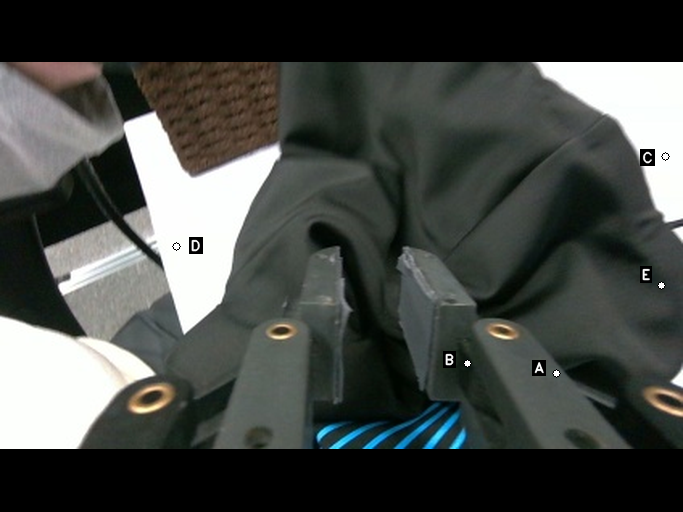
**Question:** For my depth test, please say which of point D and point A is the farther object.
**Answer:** Point D.

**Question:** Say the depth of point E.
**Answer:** Approximately 5.5 inches.

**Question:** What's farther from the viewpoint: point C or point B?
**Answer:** Point C.

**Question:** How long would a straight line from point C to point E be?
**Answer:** Approximately 6.6 inches.

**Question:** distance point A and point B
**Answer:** Approximately 0.7 inches.

